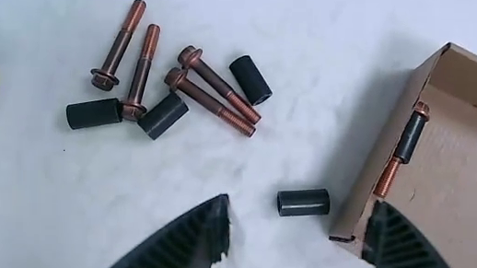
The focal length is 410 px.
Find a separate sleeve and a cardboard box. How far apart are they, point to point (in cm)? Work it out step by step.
Separate sleeve: at (302, 202), depth ≈ 28.1 cm
Cardboard box: at (469, 196), depth ≈ 30.3 cm
Offset in the image plane ≈ 12.3 cm
Depth offset = 30.3 − 28.1 = 2.2 cm
Straight-line distance = √(offset in the image plane² + depth offset²) = √(12.3² + 2.2²) = 12.5 cm
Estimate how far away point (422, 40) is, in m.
0.33
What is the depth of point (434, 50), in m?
0.33
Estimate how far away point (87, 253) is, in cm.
28.0
